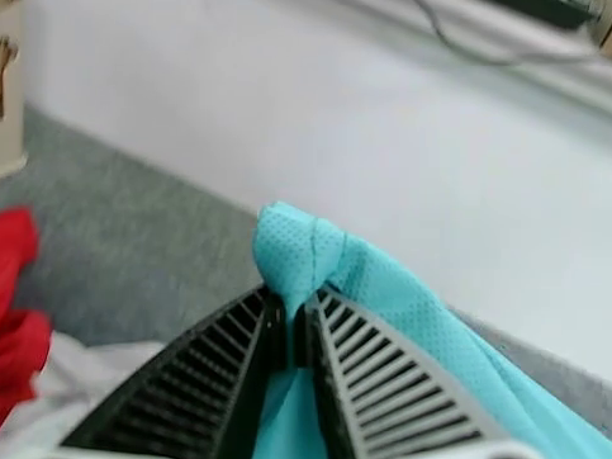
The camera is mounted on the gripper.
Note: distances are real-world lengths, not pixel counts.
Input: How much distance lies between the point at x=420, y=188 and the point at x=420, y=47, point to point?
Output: Just about 4.8 inches.
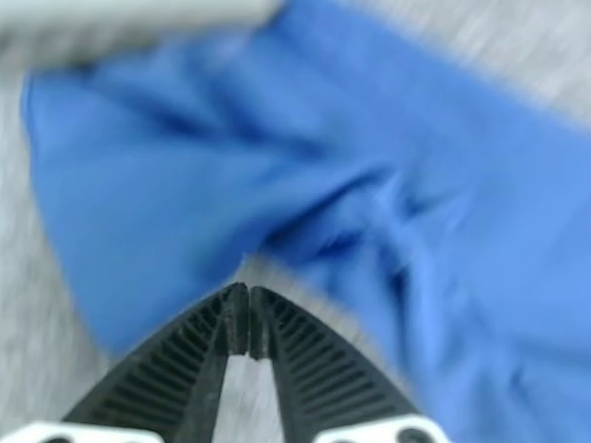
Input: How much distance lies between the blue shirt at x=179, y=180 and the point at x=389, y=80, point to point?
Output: Just about 3.2 inches.
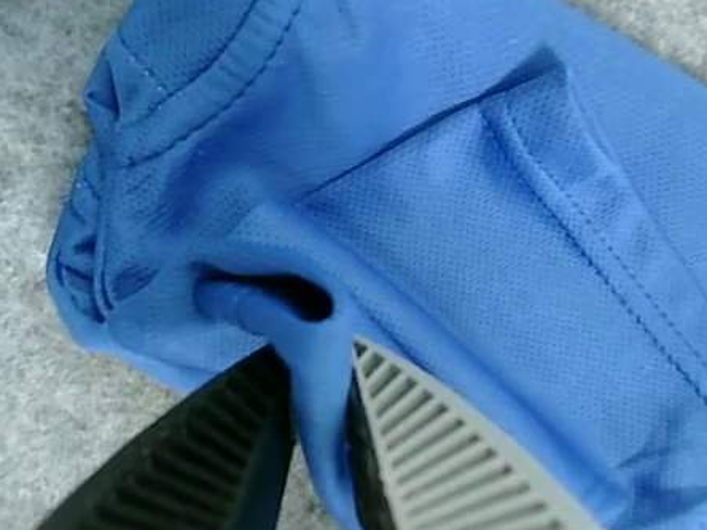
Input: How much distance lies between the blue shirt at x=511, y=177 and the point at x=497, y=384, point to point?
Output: Just about 1.7 inches.
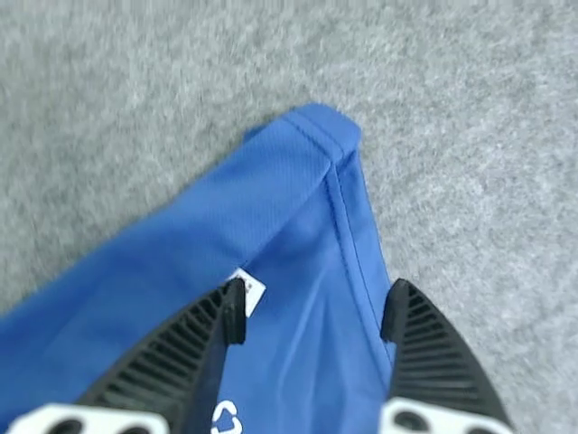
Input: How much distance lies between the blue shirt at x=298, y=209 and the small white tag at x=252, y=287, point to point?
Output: Just about 1.6 inches.
